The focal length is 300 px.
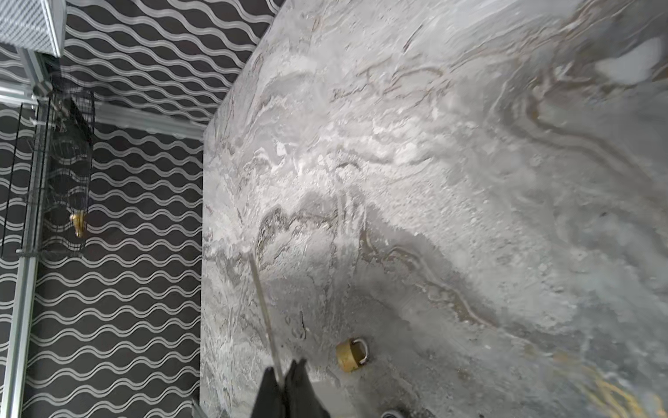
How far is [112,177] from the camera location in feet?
2.353

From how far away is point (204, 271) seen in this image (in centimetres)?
74.2

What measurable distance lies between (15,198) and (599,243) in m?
0.961

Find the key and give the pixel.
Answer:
(264, 309)

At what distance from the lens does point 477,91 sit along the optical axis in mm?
227

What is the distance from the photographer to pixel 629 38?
173 millimetres

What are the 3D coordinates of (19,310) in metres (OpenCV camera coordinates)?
(-0.683, 0.207, 0.533)

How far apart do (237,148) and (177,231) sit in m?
0.371

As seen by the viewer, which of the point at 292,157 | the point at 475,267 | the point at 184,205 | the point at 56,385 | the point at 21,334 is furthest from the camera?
the point at 184,205

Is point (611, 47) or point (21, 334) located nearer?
point (611, 47)

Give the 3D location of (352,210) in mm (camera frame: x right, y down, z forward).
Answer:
(16, 1, 317)

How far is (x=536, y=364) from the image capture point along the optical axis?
189mm

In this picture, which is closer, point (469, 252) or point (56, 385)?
point (469, 252)

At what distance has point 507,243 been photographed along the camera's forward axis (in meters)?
0.206

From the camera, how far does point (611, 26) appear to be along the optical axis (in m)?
0.178

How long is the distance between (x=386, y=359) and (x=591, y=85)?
22.2 centimetres

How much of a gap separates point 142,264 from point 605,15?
887 mm

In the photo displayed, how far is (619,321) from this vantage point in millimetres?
167
